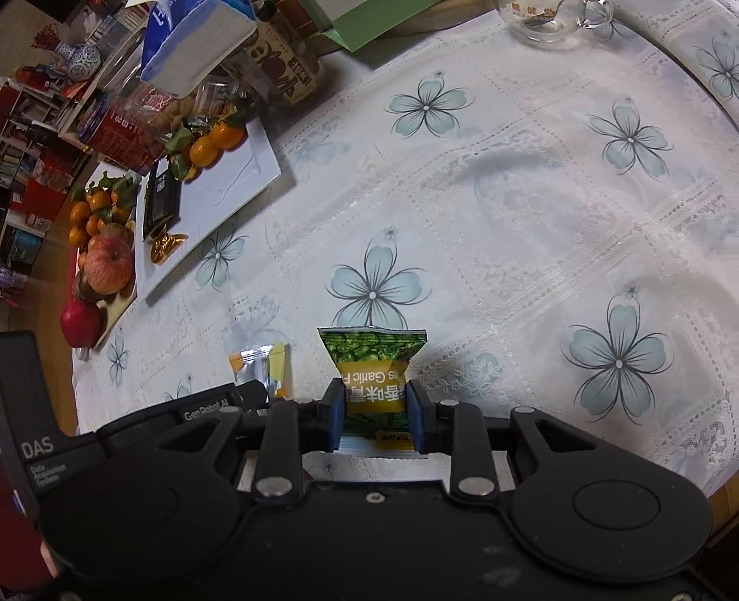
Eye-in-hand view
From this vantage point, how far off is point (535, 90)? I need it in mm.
About 238 mm.

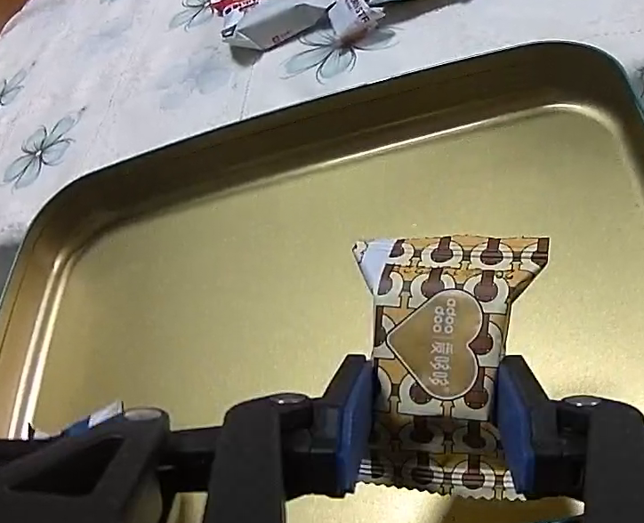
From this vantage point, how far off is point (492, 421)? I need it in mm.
About 126 mm.

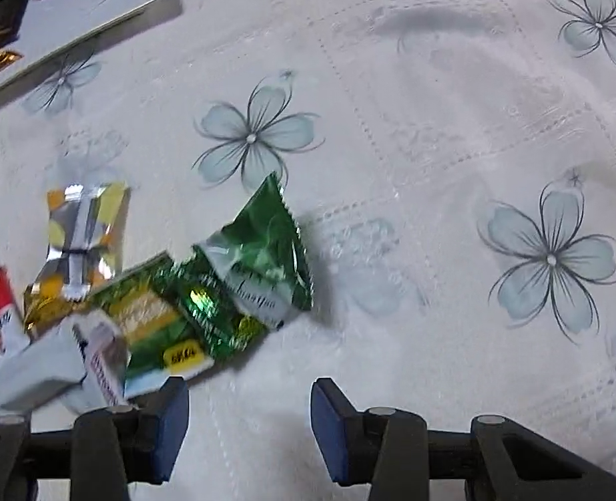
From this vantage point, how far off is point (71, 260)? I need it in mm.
About 262 mm.

